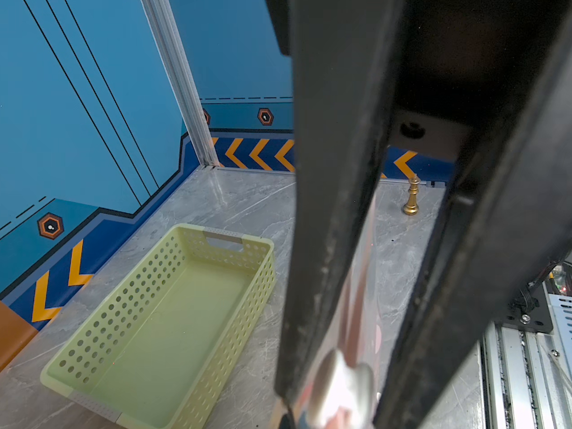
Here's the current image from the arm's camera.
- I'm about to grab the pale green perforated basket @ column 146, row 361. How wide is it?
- approximately 21.9 centimeters
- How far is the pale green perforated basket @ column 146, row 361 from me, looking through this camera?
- approximately 46.6 centimeters
